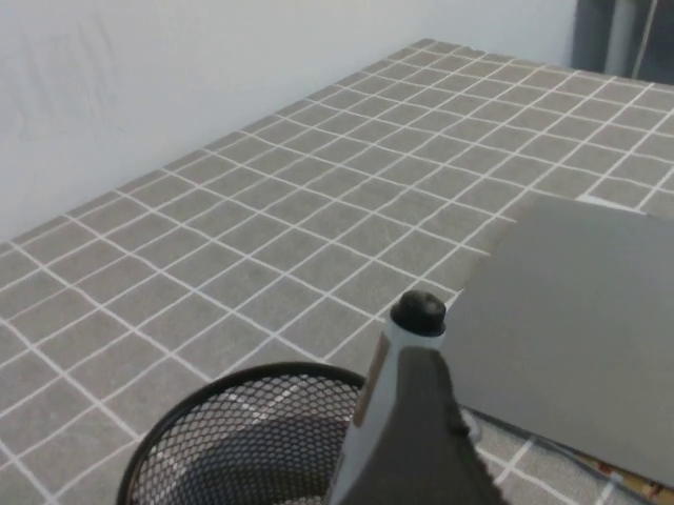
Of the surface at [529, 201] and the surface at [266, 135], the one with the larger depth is the surface at [266, 135].
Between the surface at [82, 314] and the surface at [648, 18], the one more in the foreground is the surface at [82, 314].
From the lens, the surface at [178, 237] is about 48.3 centimeters away.
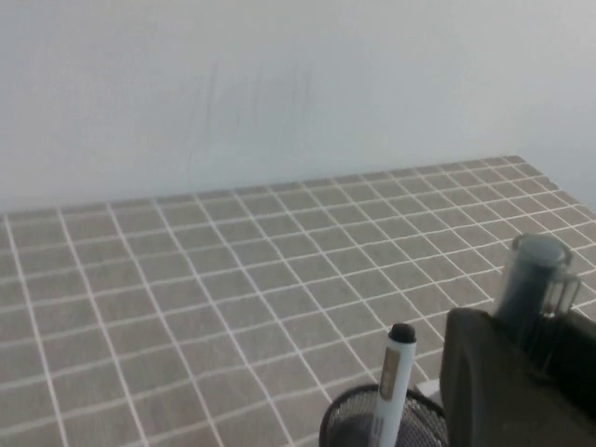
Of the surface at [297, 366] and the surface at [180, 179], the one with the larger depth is the surface at [180, 179].
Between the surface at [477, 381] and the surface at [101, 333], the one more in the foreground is the surface at [477, 381].
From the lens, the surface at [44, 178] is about 55.0 centimeters away.
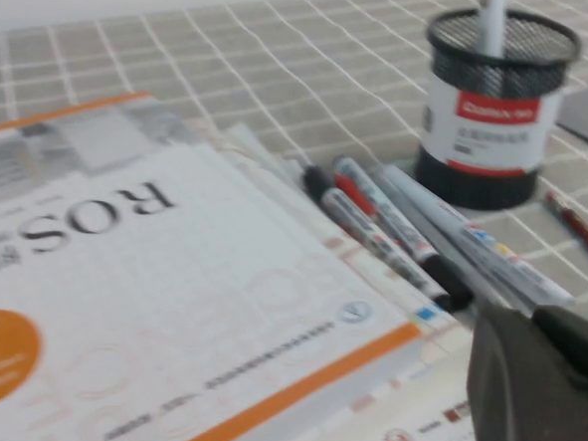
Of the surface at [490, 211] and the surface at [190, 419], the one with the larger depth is the surface at [490, 211].
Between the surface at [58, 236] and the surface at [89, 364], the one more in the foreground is the surface at [89, 364].
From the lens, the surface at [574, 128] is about 46.1 centimeters away.
